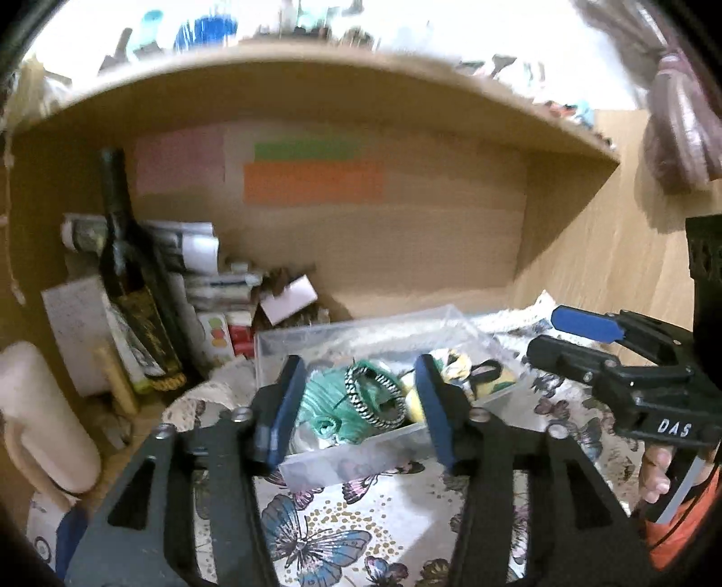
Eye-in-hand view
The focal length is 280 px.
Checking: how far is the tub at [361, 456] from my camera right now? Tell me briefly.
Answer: The camera is 18.5 centimetres from the tub at [361, 456].
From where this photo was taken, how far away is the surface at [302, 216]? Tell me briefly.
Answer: It's about 38.9 centimetres away.
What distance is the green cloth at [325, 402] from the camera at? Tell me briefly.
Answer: Its depth is about 19.3 centimetres.
